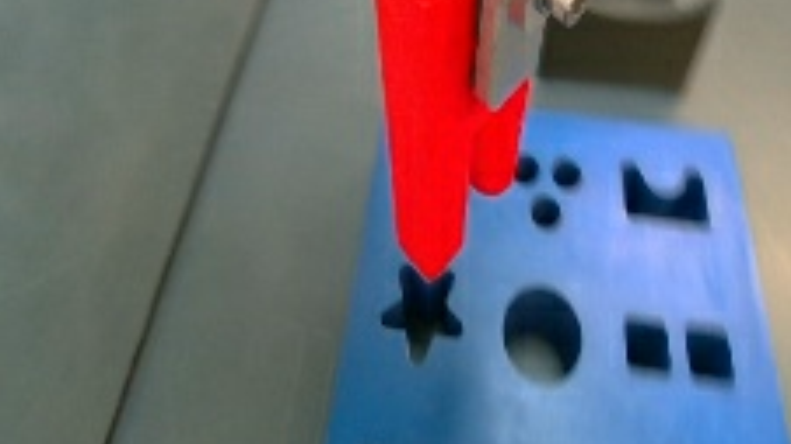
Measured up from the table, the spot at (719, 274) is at 0.049 metres.
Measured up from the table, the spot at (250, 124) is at 0.000 metres.
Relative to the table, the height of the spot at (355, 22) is 0.000 metres.
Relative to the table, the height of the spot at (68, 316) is 0.043 metres.
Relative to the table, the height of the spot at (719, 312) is 0.049 metres.
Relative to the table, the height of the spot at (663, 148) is 0.049 metres.
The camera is 0.331 metres above the table.
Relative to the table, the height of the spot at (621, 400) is 0.048 metres.
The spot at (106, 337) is 0.022 metres above the table.
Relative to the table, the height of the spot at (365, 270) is 0.049 metres.
